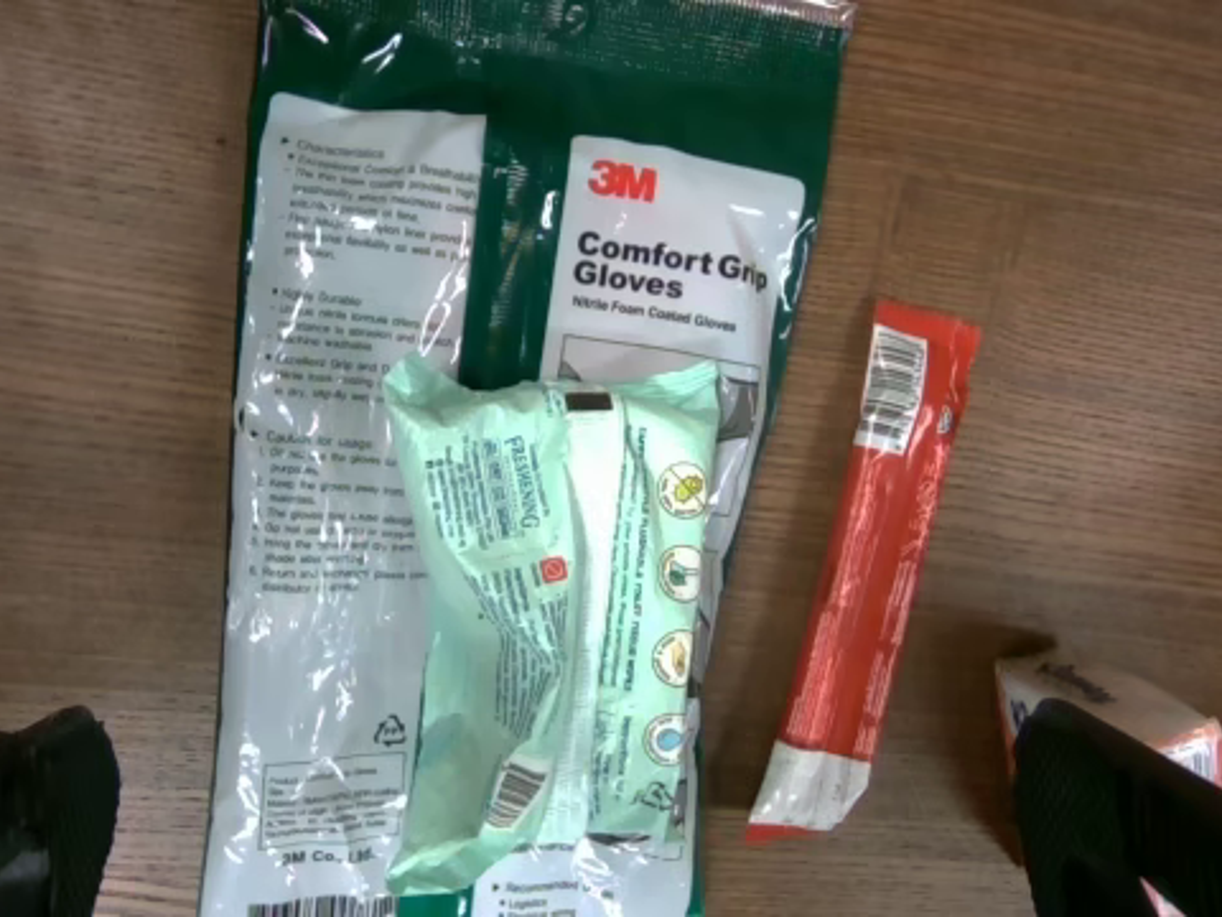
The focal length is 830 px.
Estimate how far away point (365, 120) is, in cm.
18.9
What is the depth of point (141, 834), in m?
0.085
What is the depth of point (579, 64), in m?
0.196
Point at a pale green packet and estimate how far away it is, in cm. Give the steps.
Location: (551, 467)
Edges: (552, 382), (554, 841)
Size in the image = sqrt((554 - 552)**2 + (841 - 382)**2) = 459 px
Physical size ~ 10.8 cm
Distance from the camera = focal length * physical size / size in the image = 830 * 10.8 / 459 = 19.5 cm
